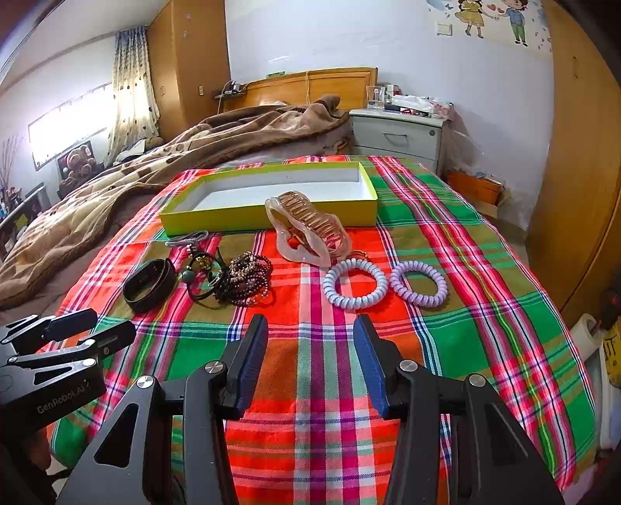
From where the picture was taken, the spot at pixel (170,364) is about 14.2 cm away.
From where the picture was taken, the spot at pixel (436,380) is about 6.5 cm away.
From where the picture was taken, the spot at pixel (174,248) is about 25.9 cm away.
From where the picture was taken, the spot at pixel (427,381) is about 6.5 cm away.
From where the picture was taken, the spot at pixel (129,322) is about 13.5 cm away.
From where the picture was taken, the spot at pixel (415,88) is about 99.5 cm away.
